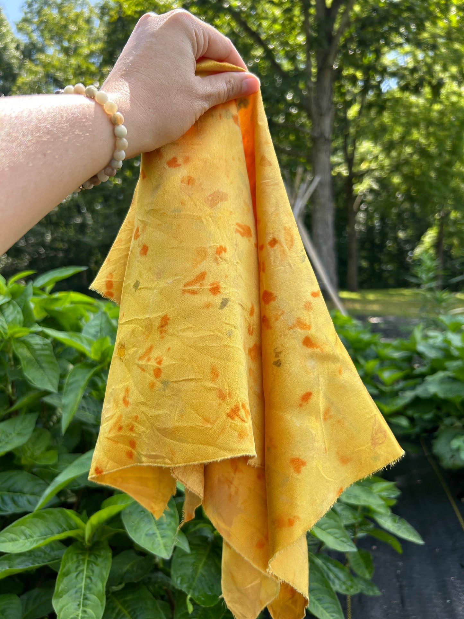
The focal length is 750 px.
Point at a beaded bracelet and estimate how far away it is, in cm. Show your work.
Pixel: (118, 132)
Edge pixels: (93, 86), (113, 175)
Size in pixels = √((113 - 93)² + (175 - 86)²) = 91 px
True size ≈ 6.3 cm
Depth = focal length × true size / size in pixels = 750 × 6.3 / 91 = 51.9 cm
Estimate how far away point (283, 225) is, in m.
0.609
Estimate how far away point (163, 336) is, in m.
0.563
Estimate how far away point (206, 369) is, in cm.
55.4
